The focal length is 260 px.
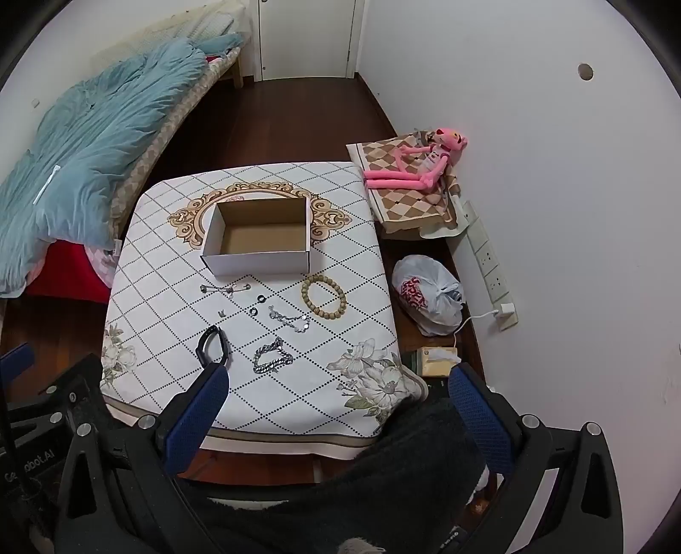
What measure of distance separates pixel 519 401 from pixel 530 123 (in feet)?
2.48

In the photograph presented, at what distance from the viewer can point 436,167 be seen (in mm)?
766

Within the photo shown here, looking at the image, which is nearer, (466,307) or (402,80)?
(466,307)

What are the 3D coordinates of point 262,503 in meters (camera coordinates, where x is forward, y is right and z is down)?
(0.306, -0.122, 0.344)

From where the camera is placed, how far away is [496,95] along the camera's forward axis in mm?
506

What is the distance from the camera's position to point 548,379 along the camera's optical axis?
0.48m

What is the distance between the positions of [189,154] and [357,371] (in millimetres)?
1573

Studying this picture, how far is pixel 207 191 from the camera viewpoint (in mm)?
535

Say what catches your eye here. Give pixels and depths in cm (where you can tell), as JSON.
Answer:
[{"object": "black fitness band", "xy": [213, 345]}, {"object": "wooden bead bracelet", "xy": [324, 297]}, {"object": "tissue box", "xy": [439, 360], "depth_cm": 76.0}, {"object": "pink plush toy", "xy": [419, 164]}, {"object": "white plastic bag", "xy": [428, 294], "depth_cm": 76.0}, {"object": "open cardboard box", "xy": [260, 260], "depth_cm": 41.0}]

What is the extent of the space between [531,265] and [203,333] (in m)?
0.75

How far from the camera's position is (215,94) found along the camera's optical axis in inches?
65.05

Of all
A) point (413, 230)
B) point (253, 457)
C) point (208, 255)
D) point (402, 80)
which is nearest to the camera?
point (208, 255)

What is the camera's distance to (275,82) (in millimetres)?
1768

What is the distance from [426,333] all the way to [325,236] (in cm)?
55.3

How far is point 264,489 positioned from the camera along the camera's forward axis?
33.7 centimetres

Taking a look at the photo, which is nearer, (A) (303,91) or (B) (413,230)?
(B) (413,230)

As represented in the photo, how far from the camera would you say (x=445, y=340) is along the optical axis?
2.881 feet

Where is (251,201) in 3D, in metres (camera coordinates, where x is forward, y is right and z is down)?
(0.443, -0.158, -0.161)
